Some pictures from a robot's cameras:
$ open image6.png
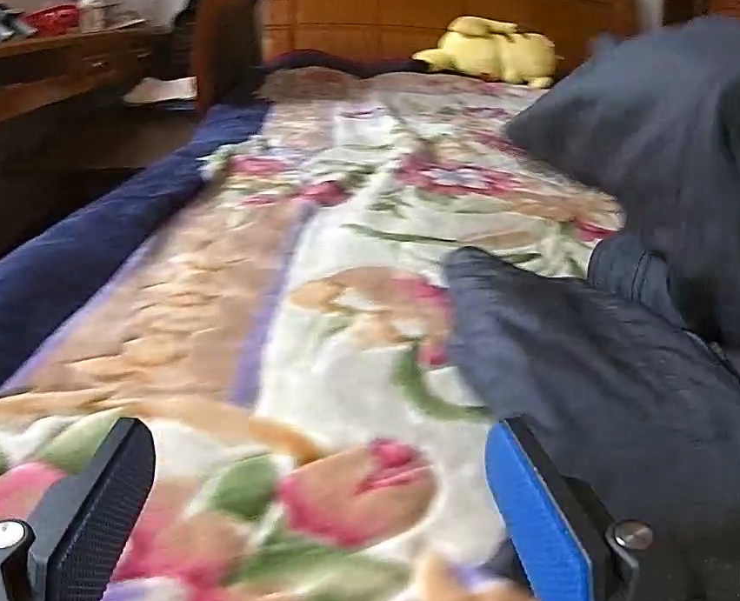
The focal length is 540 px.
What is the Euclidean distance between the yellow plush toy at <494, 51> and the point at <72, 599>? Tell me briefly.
About 1800 millimetres apart.
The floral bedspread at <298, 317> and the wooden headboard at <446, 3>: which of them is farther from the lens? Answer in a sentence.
That would be the wooden headboard.
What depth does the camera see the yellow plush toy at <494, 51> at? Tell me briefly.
1585 millimetres, roughly.
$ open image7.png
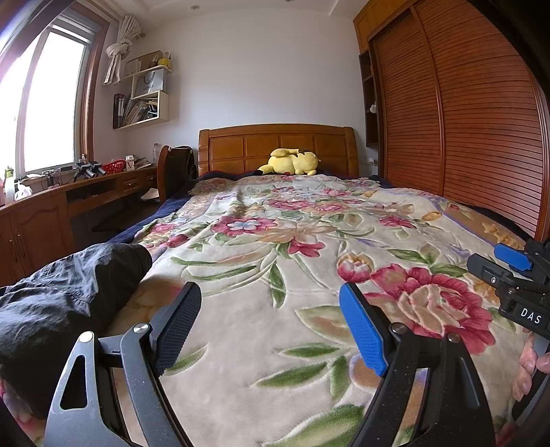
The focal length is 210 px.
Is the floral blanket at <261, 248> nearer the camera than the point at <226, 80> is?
Yes
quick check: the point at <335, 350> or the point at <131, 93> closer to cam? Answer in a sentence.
The nearer one is the point at <335, 350>.
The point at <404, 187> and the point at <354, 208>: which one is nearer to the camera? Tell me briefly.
Going with the point at <354, 208>.
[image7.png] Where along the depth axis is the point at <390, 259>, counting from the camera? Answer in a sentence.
That's 438 millimetres.
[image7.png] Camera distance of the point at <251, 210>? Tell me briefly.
Approximately 868 millimetres.
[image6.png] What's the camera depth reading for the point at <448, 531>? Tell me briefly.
Roughly 228 millimetres from the viewpoint.
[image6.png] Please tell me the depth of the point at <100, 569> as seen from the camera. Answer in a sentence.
Its depth is about 74 millimetres.
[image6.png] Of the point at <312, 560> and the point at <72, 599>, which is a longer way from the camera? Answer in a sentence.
The point at <312, 560> is the farther one.
